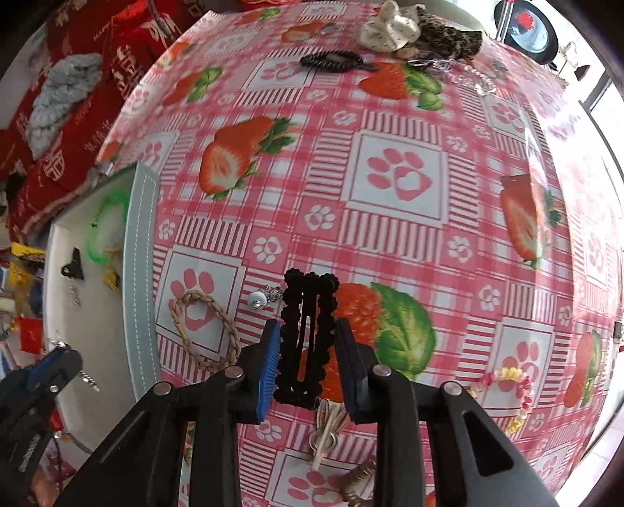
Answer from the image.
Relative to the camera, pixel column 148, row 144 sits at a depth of 21.0 centimetres.
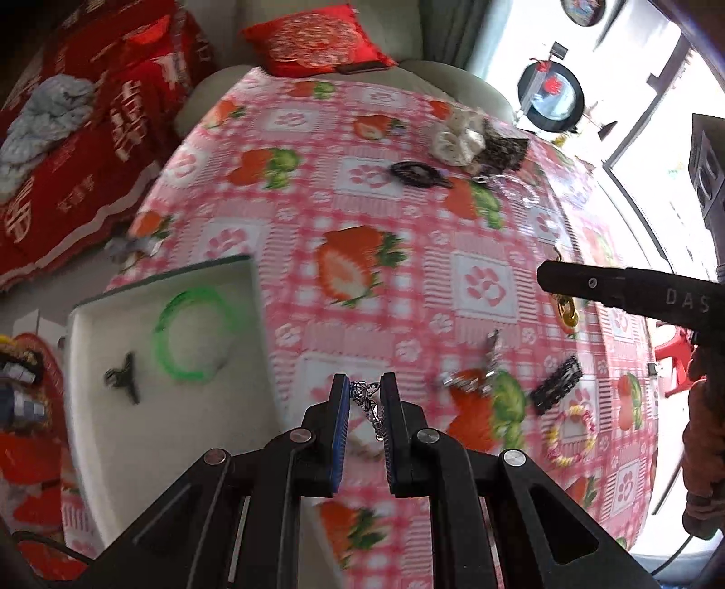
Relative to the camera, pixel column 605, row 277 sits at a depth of 10.2 centimetres.
